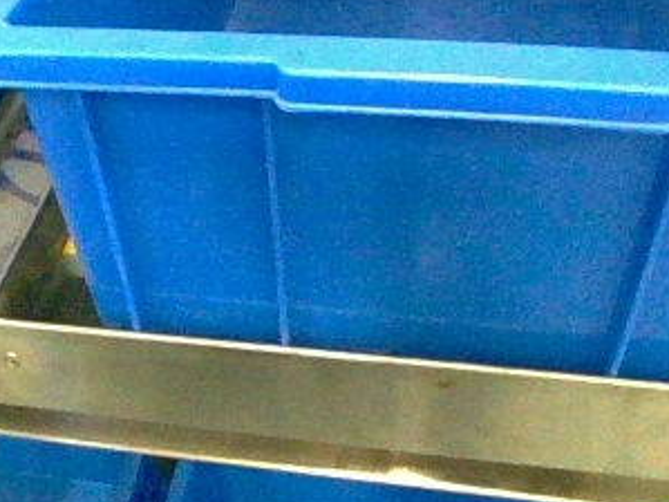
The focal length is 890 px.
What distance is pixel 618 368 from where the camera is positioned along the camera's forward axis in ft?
1.229

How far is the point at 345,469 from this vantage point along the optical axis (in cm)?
40.0

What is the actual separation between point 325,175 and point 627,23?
387 millimetres

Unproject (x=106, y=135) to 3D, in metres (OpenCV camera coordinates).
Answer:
(-0.083, -0.042, 0.319)

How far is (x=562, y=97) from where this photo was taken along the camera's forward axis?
10.51 inches

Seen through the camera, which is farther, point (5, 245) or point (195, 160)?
point (5, 245)

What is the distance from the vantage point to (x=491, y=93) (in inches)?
10.56

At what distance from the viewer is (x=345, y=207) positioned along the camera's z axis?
33.1 centimetres

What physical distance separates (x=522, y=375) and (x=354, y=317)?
0.237 ft

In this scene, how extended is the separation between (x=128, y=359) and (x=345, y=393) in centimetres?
9.3

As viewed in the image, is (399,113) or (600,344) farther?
(600,344)

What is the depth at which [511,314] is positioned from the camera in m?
0.363

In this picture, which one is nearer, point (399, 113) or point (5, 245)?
point (399, 113)

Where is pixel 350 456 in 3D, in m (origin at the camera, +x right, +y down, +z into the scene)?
(0.007, 0.092, 0.410)

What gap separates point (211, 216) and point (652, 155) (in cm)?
16.0

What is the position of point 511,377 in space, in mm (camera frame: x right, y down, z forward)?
(68, 48, 352)

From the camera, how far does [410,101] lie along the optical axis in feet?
0.893

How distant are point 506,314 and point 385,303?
0.158ft

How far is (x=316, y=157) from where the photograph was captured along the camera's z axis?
0.314 meters

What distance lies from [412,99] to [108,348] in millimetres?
180

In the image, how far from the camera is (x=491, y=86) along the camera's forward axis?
0.877ft
